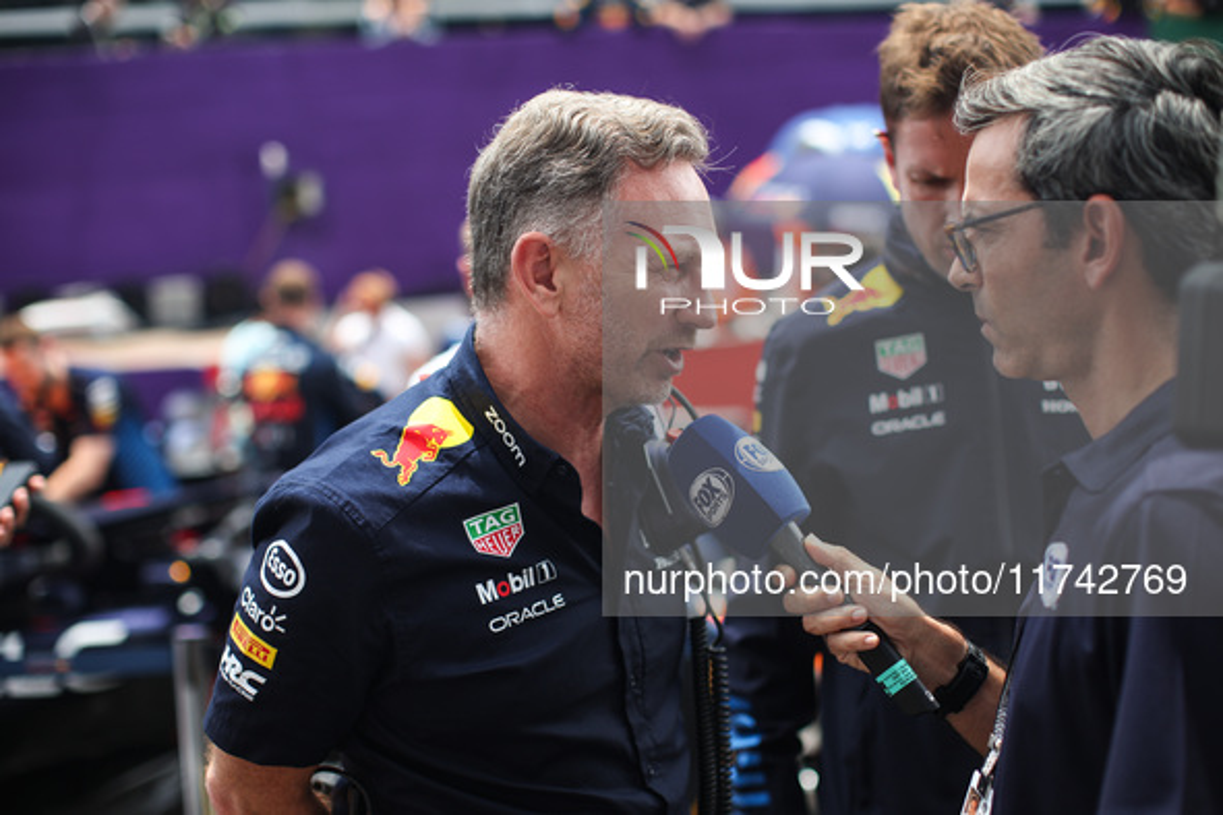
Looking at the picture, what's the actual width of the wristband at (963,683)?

2.0 centimetres.

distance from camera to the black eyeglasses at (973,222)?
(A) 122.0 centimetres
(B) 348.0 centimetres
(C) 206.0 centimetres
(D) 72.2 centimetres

(A) 122.0 centimetres

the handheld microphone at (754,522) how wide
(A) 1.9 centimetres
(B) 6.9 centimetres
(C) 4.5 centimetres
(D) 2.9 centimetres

(B) 6.9 centimetres

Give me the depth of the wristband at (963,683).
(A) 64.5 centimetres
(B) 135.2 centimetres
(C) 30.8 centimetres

(B) 135.2 centimetres

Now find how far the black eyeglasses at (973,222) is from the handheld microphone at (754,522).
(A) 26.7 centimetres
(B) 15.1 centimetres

(A) 26.7 centimetres

